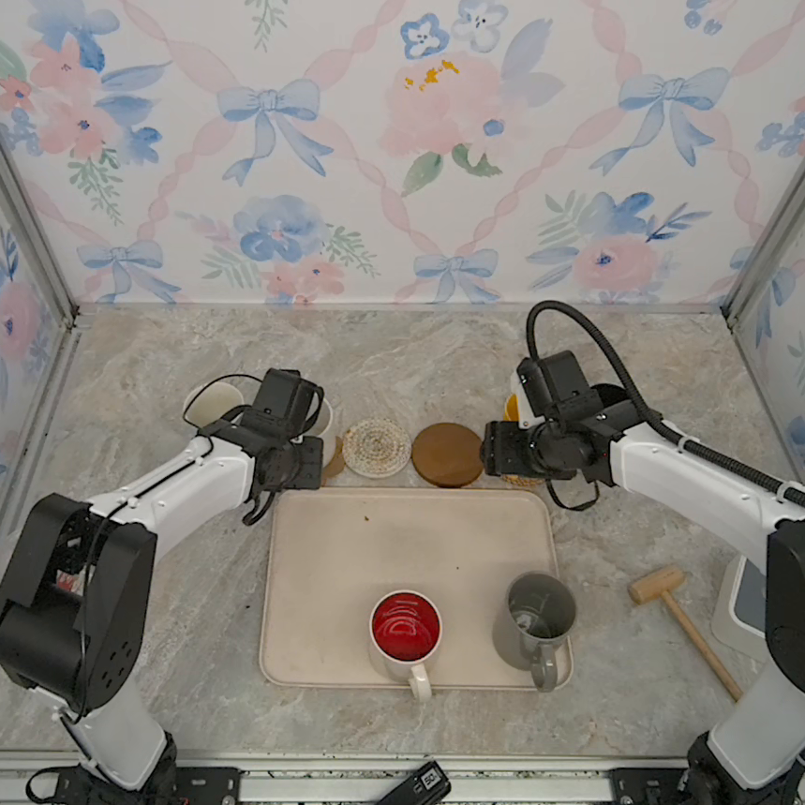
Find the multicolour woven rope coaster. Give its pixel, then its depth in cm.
(374, 450), 103.7 cm
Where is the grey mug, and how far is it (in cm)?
(534, 612), 87.4 cm
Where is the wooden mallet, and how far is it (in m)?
(661, 582), 0.901 m
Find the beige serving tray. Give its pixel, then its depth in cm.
(464, 548), 95.9 cm
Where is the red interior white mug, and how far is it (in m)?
(406, 625), 0.863 m
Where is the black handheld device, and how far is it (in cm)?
(423, 788), 73.3 cm
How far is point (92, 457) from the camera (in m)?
1.04
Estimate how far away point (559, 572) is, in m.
0.92
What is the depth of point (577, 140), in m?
1.02
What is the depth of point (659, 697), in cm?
83.1
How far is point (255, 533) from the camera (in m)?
0.96
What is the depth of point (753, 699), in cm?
58.9
